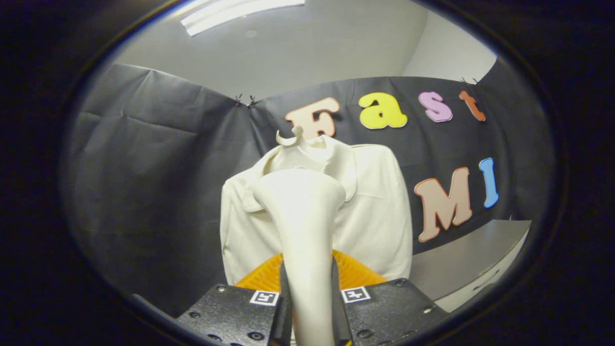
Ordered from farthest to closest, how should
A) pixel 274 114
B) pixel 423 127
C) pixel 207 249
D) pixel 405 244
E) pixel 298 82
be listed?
pixel 298 82, pixel 274 114, pixel 423 127, pixel 207 249, pixel 405 244

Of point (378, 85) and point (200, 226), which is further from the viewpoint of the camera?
point (378, 85)

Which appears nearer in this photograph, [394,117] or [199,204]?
[199,204]

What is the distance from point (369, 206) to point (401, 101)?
73.7 cm

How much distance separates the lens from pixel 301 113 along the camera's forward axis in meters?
0.782

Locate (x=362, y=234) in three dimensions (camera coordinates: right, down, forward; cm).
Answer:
(8.2, 10.6, 21.5)

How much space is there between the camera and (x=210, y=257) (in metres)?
0.441

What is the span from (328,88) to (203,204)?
35.29 inches

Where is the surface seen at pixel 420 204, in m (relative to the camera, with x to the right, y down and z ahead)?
(0.466, 0.149, 0.535)

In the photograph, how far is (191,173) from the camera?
1.705ft

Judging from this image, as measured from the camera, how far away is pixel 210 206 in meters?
0.537

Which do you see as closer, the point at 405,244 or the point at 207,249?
the point at 405,244

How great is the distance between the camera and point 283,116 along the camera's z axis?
2.709 feet

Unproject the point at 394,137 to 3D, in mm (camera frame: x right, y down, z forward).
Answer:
(381, -180, 621)

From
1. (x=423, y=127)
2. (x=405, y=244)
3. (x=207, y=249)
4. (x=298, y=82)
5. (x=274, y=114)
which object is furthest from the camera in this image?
(x=298, y=82)

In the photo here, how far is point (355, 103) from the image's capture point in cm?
71.4

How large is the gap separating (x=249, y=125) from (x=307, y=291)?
3.167 feet

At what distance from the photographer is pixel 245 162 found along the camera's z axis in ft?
2.448

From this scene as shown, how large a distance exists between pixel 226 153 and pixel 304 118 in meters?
0.429

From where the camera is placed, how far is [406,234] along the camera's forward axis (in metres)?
0.200

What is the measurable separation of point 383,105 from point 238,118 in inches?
31.41

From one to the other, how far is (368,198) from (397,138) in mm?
527

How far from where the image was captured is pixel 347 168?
27.8 cm
